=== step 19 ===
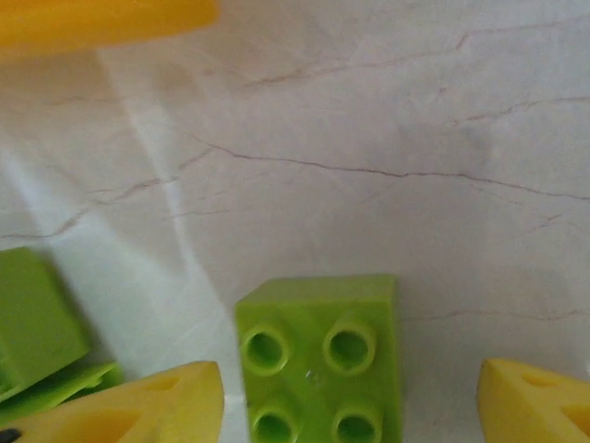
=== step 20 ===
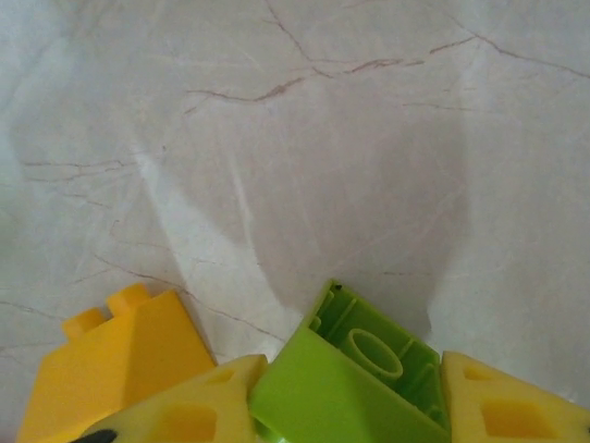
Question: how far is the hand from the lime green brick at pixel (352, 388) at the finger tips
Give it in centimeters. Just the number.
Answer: 2.5

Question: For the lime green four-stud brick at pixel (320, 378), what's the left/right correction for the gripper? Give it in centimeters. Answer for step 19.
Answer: 0.6 to the left

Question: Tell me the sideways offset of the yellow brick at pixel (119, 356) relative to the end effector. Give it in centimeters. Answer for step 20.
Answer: 4.9 to the left

